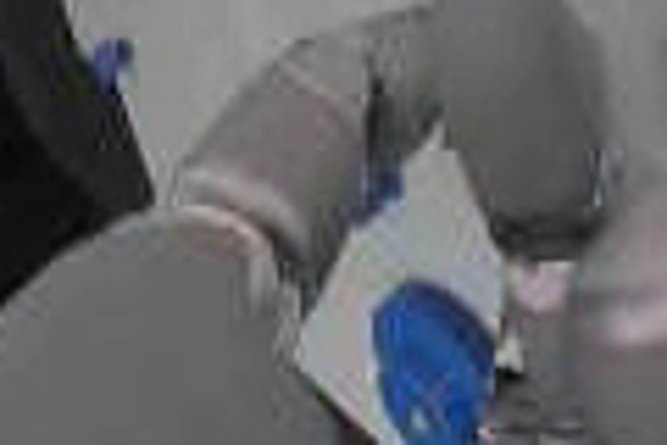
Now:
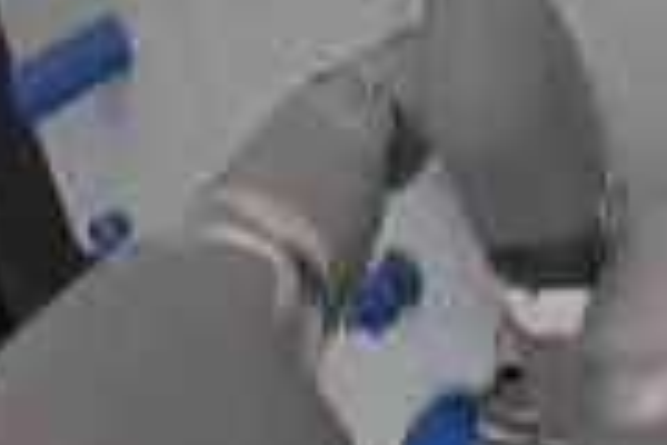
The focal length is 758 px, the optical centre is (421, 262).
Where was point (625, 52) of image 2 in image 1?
[618, 57]
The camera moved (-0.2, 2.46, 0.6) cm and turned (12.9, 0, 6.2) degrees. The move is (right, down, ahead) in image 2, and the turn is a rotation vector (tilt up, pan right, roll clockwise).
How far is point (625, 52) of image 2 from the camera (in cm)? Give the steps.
Same point in image 1: (618, 57)
Lens distortion: too large to triangulate
Depth by eye ≈ 12.0 cm
